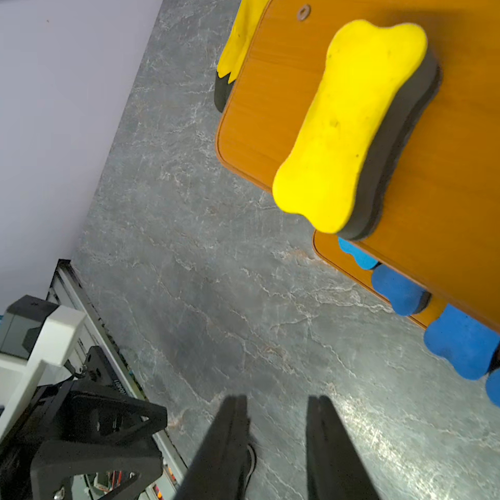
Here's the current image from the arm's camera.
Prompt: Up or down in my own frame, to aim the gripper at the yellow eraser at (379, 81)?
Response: up

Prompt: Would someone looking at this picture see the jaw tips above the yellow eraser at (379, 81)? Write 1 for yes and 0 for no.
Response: 0

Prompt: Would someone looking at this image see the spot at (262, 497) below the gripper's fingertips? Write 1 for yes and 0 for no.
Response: 1

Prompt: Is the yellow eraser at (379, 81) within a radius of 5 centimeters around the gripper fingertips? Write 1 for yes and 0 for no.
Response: 0

